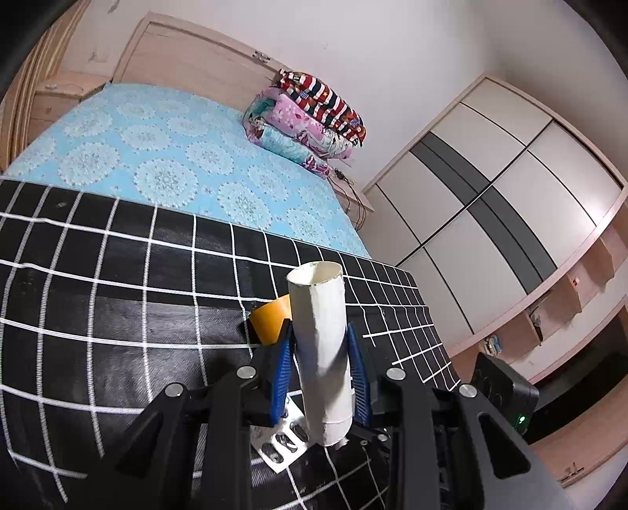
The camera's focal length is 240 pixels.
Between the white cardboard tube at pixel <320, 349> and the spot at pixel <345, 204>, the lens is nearest to the white cardboard tube at pixel <320, 349>.
The spot at pixel <139, 350> has a depth from the camera of 13.6 centimeters.
Going straight from the white cardboard tube at pixel <320, 349> to the spot at pixel <123, 256> covers 19.2 centimeters.
The spot at pixel <123, 256> lies at roughly 16.2 centimeters from the camera.
Of the pair the spot at pixel <239, 277> and the spot at pixel <234, 381>, the one farther out is the spot at pixel <239, 277>.
The spot at pixel <456, 151> and the spot at pixel <420, 458> differ in depth, and the closer of them is the spot at pixel <420, 458>.
The vector from the spot at pixel <239, 277> to the spot at pixel <139, 350> has a length of 13.1 centimeters.
The distance of the spot at pixel <234, 381> from the spot at pixel <345, 204> is about 183.8 centimeters.
